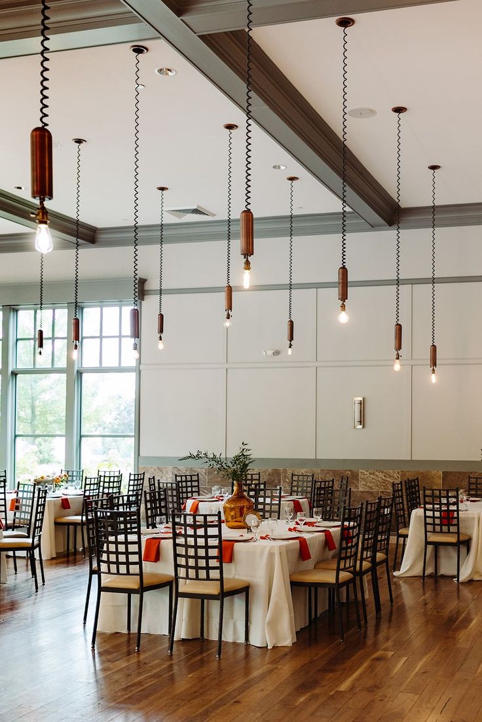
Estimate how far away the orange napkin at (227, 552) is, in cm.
662.1
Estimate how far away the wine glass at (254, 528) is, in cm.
708.2
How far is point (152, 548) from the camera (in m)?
6.875
